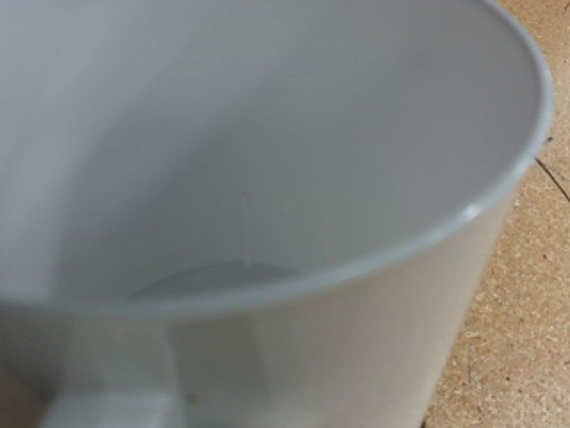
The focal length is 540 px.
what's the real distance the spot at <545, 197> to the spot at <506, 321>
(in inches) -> about 3.3 inches
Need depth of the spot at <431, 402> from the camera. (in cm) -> about 17.6 centimeters
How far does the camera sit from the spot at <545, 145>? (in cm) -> about 28.9 centimeters
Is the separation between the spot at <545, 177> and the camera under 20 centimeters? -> no
